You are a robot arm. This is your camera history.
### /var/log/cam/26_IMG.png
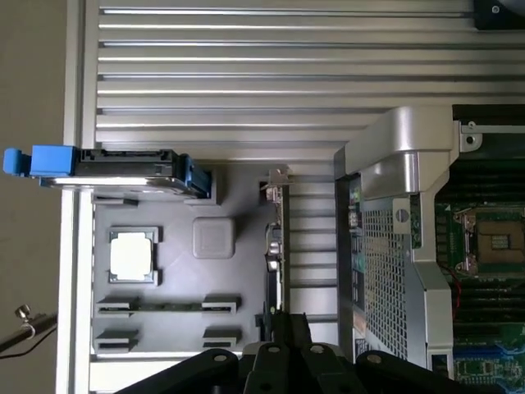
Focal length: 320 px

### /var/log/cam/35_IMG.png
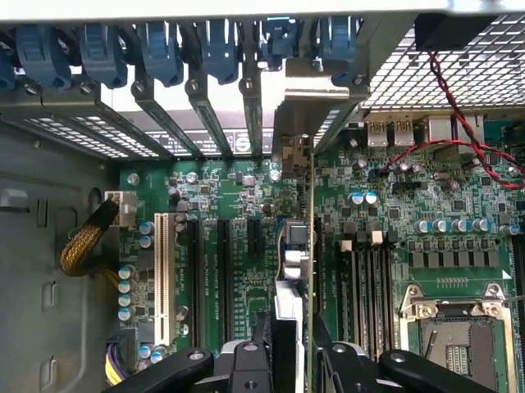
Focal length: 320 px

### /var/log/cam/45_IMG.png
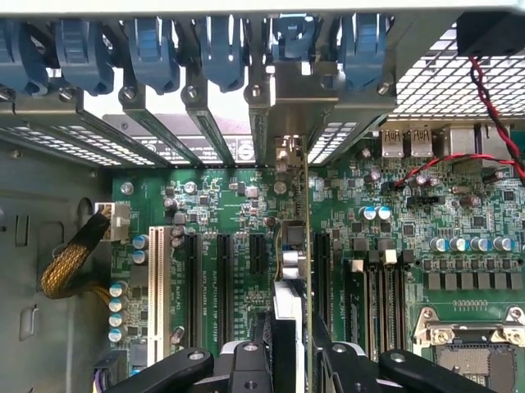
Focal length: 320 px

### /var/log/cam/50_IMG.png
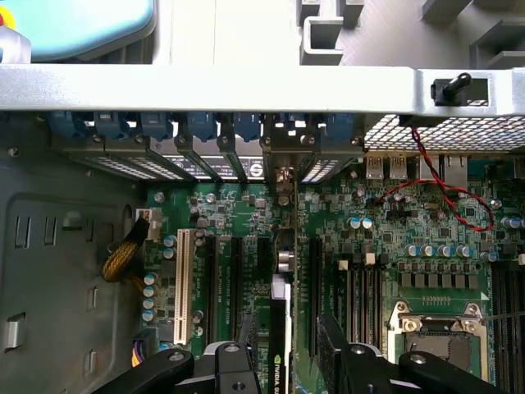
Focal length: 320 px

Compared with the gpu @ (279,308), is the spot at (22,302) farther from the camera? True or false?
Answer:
False
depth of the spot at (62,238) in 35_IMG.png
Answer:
Roughly 17.7 centimetres
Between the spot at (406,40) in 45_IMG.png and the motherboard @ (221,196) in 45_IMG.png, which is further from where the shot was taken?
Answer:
The motherboard @ (221,196) in 45_IMG.png
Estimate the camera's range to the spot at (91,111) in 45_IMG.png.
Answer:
Roughly 10.9 centimetres
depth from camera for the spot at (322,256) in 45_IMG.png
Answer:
Roughly 20.4 centimetres
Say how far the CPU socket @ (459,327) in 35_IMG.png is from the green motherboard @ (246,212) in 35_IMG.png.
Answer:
Roughly 16.6 centimetres
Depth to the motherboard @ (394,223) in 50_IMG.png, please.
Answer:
Roughly 25.7 centimetres
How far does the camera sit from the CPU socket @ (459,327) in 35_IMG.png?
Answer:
Roughly 21.8 centimetres
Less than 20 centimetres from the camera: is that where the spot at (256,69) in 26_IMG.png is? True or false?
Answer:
False
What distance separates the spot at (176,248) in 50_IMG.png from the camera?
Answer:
Roughly 25.7 centimetres
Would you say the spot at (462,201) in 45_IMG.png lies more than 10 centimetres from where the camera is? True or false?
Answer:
True
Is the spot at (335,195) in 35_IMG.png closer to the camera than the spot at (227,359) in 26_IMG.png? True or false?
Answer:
False
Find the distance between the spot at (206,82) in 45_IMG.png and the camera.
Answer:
Roughly 10.2 centimetres
